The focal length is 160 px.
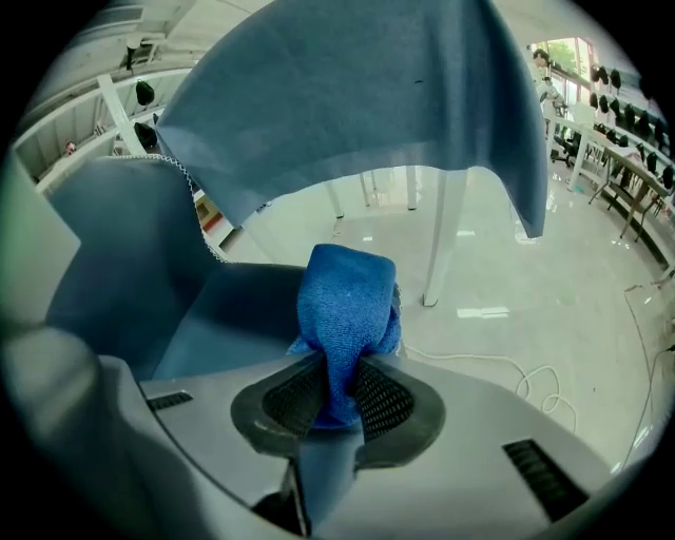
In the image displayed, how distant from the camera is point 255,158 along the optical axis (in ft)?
0.836

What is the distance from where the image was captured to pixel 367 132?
19.6 centimetres

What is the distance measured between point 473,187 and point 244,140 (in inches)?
59.90

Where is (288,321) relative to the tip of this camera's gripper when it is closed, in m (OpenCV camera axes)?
(-0.051, 0.004, 0.064)

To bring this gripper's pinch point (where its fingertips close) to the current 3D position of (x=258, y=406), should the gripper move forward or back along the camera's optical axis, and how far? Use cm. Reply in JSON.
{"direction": "back", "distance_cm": 6.5}

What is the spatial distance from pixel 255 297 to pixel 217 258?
20.4 cm

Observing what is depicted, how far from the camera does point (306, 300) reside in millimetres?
113

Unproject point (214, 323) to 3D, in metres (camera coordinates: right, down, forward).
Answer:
(-0.190, 0.080, 0.198)

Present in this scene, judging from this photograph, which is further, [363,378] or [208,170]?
[208,170]

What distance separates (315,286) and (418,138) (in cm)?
25.9

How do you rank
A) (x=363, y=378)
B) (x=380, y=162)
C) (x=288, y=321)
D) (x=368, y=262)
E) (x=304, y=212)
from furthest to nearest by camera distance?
(x=304, y=212) → (x=380, y=162) → (x=288, y=321) → (x=368, y=262) → (x=363, y=378)

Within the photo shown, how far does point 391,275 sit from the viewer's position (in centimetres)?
12.3

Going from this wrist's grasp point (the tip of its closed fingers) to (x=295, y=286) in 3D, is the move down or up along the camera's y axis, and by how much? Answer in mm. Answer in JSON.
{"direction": "up", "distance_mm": 32}

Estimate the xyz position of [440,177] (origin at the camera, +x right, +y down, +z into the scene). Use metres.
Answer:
(0.176, -0.163, 0.227)

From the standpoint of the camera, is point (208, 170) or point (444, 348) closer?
point (208, 170)

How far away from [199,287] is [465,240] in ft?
3.394

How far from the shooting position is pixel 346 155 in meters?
0.238

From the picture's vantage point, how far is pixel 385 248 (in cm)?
80.3

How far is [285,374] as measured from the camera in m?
0.067

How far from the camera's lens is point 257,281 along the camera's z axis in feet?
0.765

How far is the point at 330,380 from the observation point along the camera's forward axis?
9.2 centimetres

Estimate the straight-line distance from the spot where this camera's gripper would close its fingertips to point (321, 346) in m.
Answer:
0.011

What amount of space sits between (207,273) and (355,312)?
0.357m

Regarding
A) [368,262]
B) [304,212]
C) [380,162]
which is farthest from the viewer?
[304,212]

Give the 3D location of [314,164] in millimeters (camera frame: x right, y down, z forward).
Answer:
(-46, -198, 261)

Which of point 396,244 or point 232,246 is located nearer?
point 396,244
